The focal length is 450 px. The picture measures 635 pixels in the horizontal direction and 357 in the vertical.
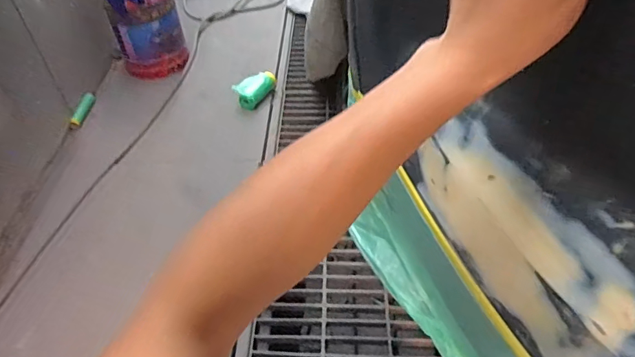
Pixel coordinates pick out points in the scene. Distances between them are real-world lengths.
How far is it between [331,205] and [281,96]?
141.7 centimetres

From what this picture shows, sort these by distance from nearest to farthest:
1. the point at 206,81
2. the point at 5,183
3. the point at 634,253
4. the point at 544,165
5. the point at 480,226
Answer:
the point at 634,253 → the point at 544,165 → the point at 480,226 → the point at 5,183 → the point at 206,81

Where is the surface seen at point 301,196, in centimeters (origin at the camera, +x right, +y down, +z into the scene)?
(-1.1, 1.1, 28.8)

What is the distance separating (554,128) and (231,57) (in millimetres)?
1578

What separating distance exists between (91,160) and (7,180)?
0.26 meters

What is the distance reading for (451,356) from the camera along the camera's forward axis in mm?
791

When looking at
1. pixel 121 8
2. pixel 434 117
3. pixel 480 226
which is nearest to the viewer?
pixel 434 117

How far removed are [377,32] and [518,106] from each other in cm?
36.1

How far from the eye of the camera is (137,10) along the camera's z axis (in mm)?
1525

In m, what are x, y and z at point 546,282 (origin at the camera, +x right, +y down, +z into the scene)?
(0.191, 0.087, 0.389)

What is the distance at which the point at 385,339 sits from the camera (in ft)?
3.42

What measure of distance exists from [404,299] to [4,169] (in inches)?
43.73

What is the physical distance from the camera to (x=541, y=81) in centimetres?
37.6

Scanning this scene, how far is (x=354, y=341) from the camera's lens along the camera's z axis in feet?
3.43

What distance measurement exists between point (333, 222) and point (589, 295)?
0.22 meters

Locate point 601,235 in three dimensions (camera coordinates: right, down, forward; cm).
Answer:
(21.1, 4.2, 34.6)

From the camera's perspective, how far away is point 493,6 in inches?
9.93

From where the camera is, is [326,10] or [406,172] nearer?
[406,172]

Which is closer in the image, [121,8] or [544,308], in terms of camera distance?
[544,308]

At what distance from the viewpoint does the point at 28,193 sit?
4.145ft

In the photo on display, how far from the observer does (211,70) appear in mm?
1739

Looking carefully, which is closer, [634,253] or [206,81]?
[634,253]

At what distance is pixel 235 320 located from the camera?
0.934ft
